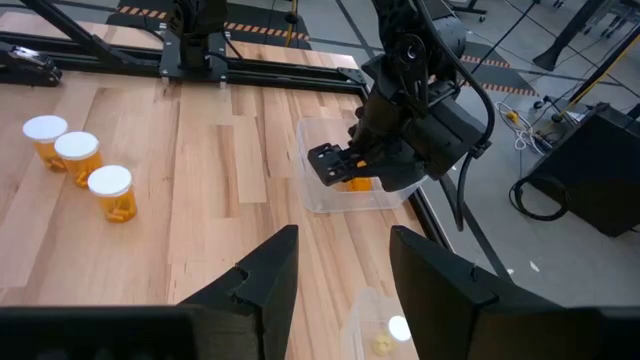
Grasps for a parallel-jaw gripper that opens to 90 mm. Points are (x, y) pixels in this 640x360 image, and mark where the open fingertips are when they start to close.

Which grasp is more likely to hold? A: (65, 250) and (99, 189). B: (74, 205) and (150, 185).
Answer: B

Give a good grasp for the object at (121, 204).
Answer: [[83, 203], [143, 187]]

